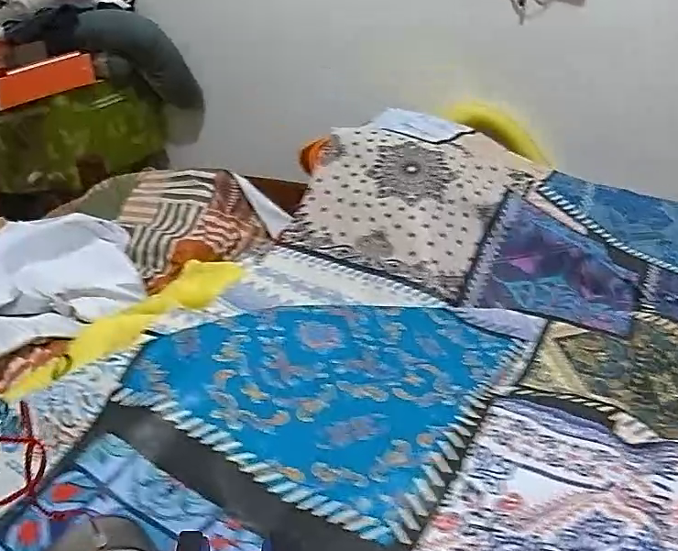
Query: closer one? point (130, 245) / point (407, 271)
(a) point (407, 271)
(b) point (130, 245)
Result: a
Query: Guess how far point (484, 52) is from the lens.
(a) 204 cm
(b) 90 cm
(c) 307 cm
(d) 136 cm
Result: d
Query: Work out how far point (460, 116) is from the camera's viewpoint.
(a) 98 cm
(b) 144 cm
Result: b
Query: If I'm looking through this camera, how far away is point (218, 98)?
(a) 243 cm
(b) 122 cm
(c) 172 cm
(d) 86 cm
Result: c
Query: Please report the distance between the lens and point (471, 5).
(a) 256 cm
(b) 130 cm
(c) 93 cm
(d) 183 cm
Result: b
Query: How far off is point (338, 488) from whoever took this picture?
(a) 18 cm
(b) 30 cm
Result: b
